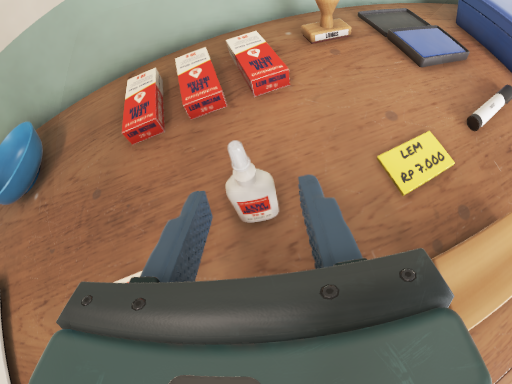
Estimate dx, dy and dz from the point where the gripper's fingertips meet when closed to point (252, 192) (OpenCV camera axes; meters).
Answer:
(-0.001, -0.003, -0.004)

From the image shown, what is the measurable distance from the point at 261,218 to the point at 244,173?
0.060 m

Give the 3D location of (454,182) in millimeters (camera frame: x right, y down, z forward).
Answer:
(175, -8, 180)

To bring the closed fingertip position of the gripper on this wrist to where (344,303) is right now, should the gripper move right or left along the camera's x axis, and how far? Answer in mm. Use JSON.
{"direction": "right", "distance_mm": 22}

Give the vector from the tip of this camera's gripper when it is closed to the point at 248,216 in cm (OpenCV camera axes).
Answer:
(-0.4, 1.4, 2.7)

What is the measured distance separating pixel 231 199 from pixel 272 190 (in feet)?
0.084

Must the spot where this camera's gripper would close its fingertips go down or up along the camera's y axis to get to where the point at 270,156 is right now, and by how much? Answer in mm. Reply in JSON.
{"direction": "up", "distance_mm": 34}

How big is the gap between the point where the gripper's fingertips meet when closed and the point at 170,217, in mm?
90

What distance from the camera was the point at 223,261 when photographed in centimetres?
18.4

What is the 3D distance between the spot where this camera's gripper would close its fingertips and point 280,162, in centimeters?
7.0

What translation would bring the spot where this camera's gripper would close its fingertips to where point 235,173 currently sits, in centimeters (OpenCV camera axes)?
(-1.0, -1.3, -1.4)

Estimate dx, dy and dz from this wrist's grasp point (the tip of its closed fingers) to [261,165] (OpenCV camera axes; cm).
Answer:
(0.6, -2.6, 6.2)

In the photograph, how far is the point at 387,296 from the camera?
0.050 m

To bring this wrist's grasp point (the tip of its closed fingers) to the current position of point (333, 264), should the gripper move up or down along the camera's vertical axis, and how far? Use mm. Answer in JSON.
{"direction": "down", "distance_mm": 21}

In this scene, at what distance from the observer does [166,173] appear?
0.226m

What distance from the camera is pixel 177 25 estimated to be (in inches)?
11.45

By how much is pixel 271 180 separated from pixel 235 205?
0.030 metres

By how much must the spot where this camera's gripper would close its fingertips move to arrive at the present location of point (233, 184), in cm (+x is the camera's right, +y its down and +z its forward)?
(-1.1, -0.8, -0.6)

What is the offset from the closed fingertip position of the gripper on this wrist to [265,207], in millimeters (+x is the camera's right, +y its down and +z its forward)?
(8, 7, 17)

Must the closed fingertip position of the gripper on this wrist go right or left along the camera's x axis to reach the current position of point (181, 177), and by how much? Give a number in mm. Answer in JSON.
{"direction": "left", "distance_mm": 65}
